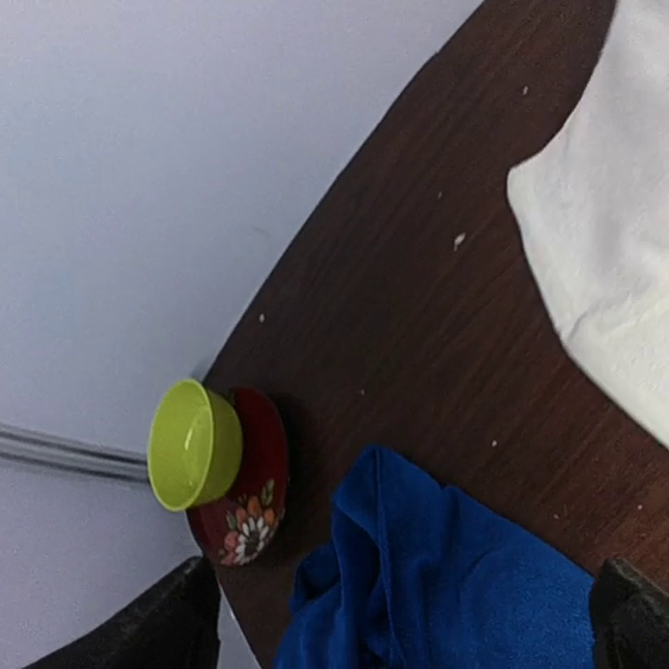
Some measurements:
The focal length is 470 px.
the red floral plate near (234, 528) fingertip range - 0.32 m
fingertip distance (the blue towel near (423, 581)) - 0.17 m
